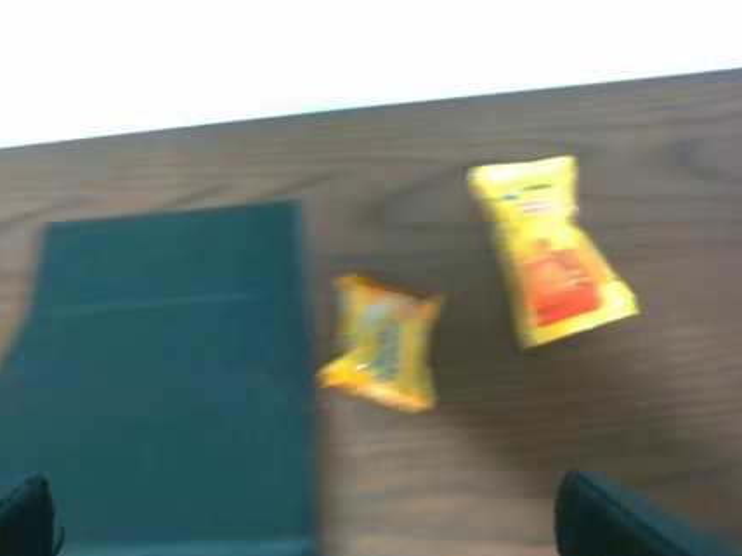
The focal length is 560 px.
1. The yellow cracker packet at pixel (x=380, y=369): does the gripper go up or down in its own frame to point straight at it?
Down
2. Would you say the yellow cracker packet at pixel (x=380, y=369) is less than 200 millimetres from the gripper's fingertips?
No
